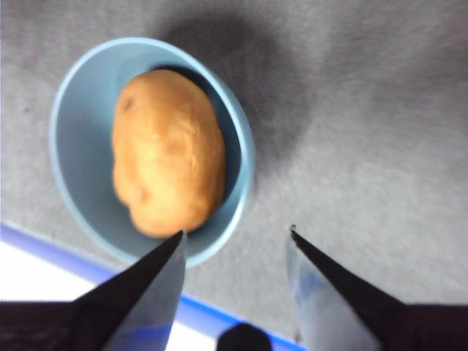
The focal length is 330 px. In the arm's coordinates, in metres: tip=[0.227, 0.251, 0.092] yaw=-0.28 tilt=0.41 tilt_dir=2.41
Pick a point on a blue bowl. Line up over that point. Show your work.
Blue bowl: pixel (82, 121)
Spot straight below the gripper: (285, 193)
Gap right in the image ≈ -0.113 m
Gap up in the image ≈ 0.043 m
Image right, in the arm's axes = (cos(yaw), sin(yaw)) = (cos(-0.28), sin(-0.28)) = (0.961, -0.276)
Image up, in the arm's axes = (-sin(yaw), cos(yaw)) = (0.276, 0.961)
Move = gap right × image right + gap up × image up = -0.113 × (0.961, -0.276) + 0.043 × (0.276, 0.961) = (-0.097, 0.073) m
Target = tip + move = (0.227, 0.251) + (-0.097, 0.073) = (0.130, 0.324) m
Length of the move = √((-0.097)² + 0.073²) = 0.121 m
Lined up before the move (within 0.02 m)? 0.121 ≥ 0.02, so no
